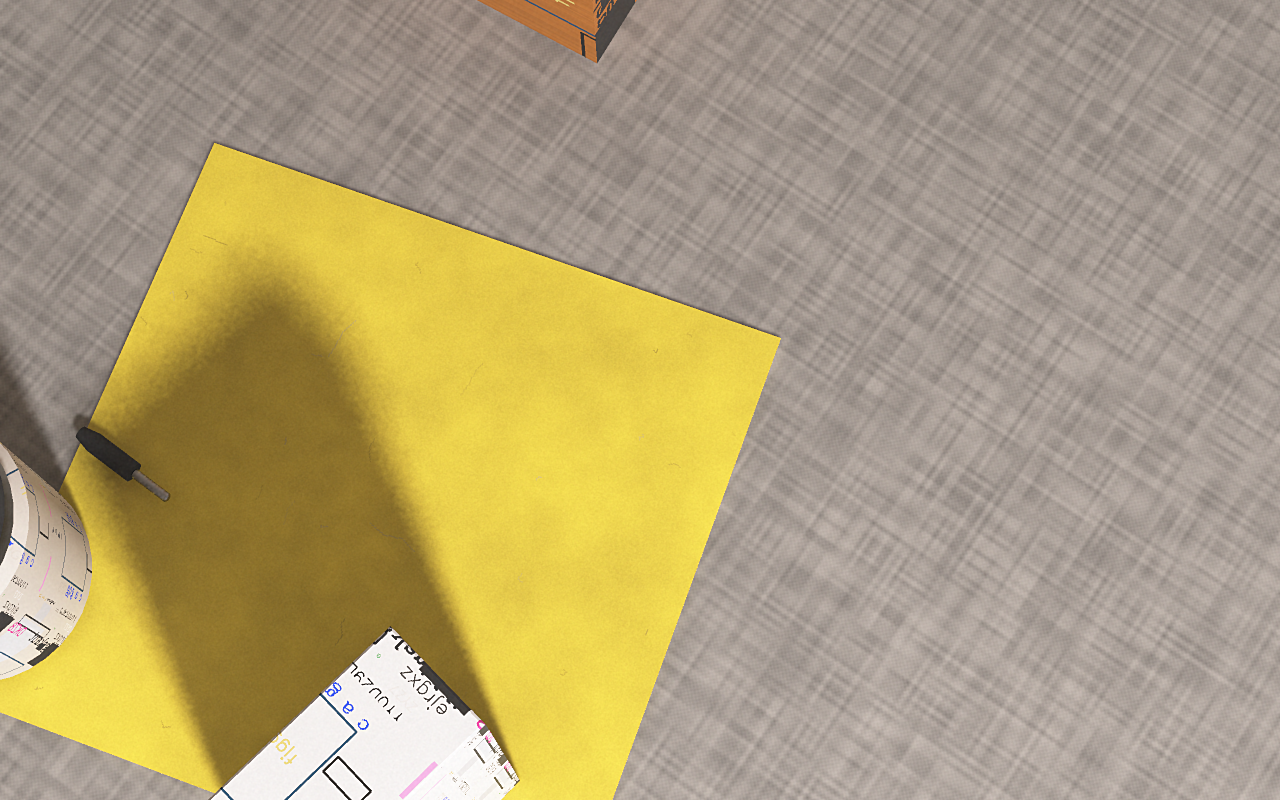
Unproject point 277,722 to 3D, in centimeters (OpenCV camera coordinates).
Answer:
(-14.1, 12.5, 86.7)

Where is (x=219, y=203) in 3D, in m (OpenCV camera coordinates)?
(-0.174, -0.081, 0.924)

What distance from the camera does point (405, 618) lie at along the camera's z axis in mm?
877

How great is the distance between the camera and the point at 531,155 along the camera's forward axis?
93.0 cm

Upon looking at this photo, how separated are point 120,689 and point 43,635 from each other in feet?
0.135

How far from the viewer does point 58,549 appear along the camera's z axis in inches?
32.63

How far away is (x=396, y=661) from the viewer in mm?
701

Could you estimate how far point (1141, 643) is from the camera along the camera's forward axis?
2.862 feet

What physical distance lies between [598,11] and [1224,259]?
0.275 metres

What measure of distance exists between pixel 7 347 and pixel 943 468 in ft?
1.256

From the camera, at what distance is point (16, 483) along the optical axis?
79.2 cm

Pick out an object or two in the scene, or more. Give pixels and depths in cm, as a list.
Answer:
- plug [118, 460]: 88.7 cm

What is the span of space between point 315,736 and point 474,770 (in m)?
0.074

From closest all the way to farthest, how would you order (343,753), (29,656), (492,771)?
(343,753), (492,771), (29,656)

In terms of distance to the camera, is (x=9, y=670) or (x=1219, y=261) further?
(x=1219, y=261)

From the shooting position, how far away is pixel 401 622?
34.51 inches

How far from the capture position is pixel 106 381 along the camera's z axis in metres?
0.906
